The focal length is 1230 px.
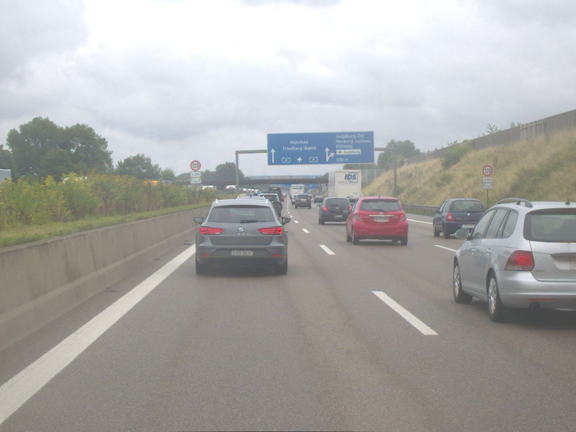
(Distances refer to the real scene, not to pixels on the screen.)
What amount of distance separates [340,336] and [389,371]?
258cm

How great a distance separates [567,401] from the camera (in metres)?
9.22

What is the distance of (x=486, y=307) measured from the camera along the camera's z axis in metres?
16.0

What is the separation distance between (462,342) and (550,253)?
1.30 meters

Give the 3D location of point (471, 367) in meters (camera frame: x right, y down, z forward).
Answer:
(1.61, 1.33, 10.91)

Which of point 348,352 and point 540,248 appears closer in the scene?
point 348,352

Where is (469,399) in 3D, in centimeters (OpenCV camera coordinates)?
(133, 134, 910)

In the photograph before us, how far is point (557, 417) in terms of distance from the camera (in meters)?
8.63

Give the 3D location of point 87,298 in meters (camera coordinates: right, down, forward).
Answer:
(-2.71, 1.11, 16.60)

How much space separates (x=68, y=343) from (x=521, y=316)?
495cm

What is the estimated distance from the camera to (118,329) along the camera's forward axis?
13.7 m

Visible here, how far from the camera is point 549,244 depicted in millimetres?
12813

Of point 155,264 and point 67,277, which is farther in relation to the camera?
point 155,264

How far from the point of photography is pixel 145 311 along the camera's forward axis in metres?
16.0

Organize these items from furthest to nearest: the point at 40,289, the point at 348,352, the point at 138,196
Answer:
the point at 138,196
the point at 40,289
the point at 348,352

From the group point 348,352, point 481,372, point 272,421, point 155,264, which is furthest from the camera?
point 155,264

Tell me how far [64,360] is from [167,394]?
2161mm

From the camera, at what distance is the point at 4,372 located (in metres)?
10.3

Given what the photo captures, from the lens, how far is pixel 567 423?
832 cm

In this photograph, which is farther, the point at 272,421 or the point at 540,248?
the point at 540,248

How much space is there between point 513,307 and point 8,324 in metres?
5.61

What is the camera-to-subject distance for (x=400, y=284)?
20903 mm

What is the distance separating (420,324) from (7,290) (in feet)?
16.5
